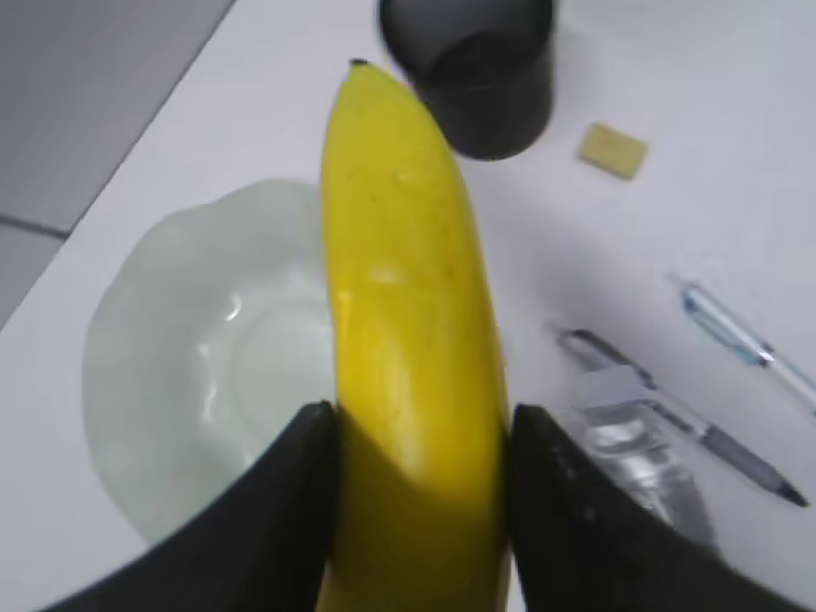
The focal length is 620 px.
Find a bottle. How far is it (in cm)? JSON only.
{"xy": [613, 426], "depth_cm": 31.5}
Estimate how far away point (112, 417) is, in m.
0.339
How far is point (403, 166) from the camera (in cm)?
12.0
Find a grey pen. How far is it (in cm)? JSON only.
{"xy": [596, 353], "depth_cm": 34.0}
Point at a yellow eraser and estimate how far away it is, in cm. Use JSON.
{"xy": [607, 149], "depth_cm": 35.0}
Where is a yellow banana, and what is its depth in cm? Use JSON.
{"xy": [421, 381], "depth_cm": 10.2}
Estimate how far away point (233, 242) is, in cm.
35.5
